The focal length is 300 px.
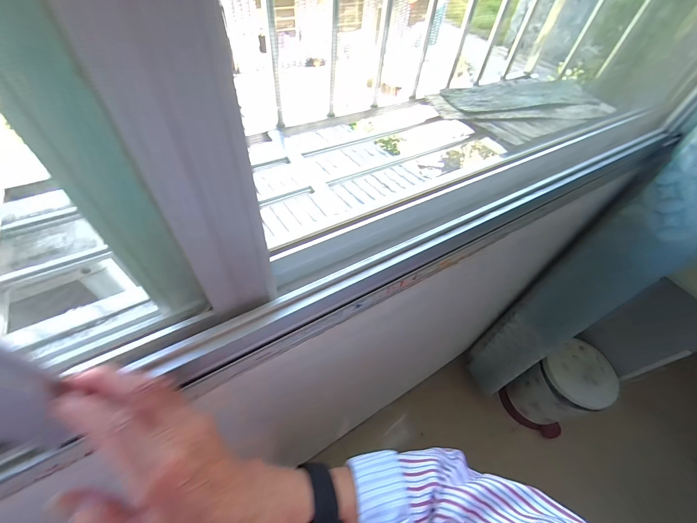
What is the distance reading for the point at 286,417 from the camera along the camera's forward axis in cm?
108.2

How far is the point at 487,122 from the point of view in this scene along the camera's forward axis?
0.629m

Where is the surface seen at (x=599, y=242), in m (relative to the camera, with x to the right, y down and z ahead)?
(0.605, -0.047, 0.722)

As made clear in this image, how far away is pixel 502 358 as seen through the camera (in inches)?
40.90

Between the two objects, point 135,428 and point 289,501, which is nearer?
point 135,428

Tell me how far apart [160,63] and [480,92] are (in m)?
0.780

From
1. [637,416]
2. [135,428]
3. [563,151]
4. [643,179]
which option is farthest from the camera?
[637,416]

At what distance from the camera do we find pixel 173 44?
0.115 metres

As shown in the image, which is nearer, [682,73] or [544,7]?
[682,73]

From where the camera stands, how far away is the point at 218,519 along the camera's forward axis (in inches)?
7.47

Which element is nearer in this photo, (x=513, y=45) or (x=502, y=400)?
(x=513, y=45)

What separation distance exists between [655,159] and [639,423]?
1265 millimetres

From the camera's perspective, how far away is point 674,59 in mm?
631

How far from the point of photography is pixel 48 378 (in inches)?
7.16

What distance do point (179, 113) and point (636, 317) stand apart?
122.1cm

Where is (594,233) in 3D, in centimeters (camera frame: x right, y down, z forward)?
(59.4, -6.8, 72.5)

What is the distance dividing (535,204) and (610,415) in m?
1.378

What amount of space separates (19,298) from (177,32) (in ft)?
1.570

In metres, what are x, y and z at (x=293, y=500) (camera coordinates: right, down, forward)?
(-0.041, 0.179, 0.225)

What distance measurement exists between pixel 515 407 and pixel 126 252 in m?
1.455

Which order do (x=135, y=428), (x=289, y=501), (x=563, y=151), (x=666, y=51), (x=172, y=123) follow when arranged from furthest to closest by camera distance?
(x=666, y=51) → (x=563, y=151) → (x=289, y=501) → (x=135, y=428) → (x=172, y=123)

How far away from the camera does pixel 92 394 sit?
0.610ft

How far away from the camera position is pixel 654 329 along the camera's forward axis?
0.901m
